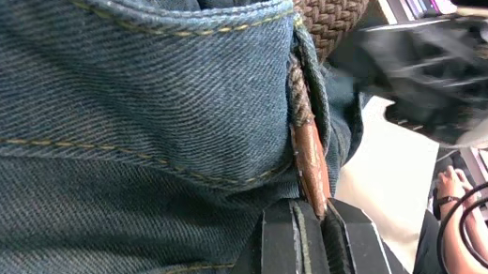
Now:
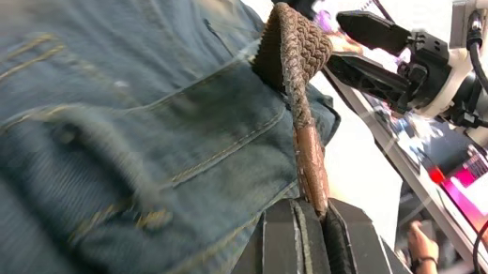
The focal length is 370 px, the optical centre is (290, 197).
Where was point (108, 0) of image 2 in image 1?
out of view
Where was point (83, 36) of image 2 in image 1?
out of view
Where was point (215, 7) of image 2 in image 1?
out of view
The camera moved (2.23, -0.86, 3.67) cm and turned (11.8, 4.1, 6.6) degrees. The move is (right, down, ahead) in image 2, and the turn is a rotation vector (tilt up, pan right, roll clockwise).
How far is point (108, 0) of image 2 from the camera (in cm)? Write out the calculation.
Same point in image 1: out of view, so can't triangulate
Depth by eye ≈ 21.5 cm
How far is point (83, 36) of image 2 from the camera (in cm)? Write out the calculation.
Same point in image 1: out of view, so can't triangulate
Depth by eye ≈ 18.3 cm
